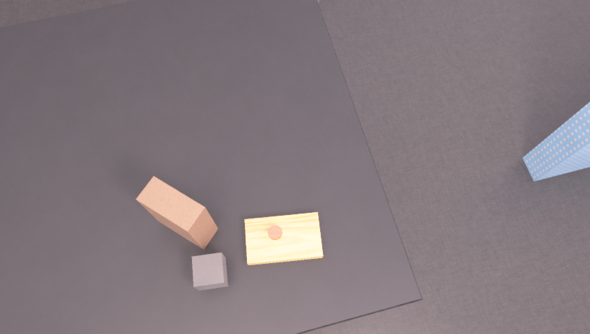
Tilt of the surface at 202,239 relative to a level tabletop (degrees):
90
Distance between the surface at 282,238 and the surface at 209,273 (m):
0.14
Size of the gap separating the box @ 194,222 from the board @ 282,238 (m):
0.05
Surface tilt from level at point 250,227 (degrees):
0
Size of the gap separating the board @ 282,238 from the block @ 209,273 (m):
0.04
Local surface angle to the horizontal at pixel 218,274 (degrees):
0
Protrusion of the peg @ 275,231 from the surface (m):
0.01
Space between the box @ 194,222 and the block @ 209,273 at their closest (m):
0.02
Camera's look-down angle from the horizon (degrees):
68
